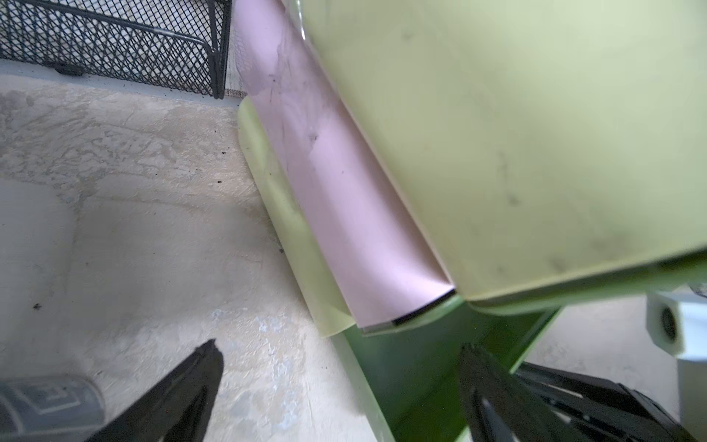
Prompt: Pick the farther one: the surface at (339, 16) or the surface at (322, 114). Return JSON.
Response: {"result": "surface at (322, 114)"}

Prompt: How far into the scene is the surface at (338, 248), counting from the camera? In mm, please. Return JSON.
Response: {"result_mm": 118}

Prompt: How far off is the surface at (425, 106) from whoever took this picture? In mm, please. Return JSON.
Response: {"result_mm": 62}

Prompt: Judging from the image, how far is the surface at (338, 248) from the surface at (339, 52)? In mm, please. Return JSON.
Response: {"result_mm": 75}

Prompt: Range to the surface at (339, 52)? In mm, please. Return JSON.
Response: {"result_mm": 84}

Prompt: How big is the depth gap between the surface at (583, 423) and the surface at (339, 77)? In mm, please. Return JSON.
Response: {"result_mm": 61}

Prompt: distance the surface at (425, 106) and the surface at (339, 16)
In mm, please. Return JSON.
Response: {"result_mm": 45}

Prompt: Work out how far the surface at (583, 423) is from the surface at (322, 114). In mm, please. Return JSON.
Response: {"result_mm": 225}

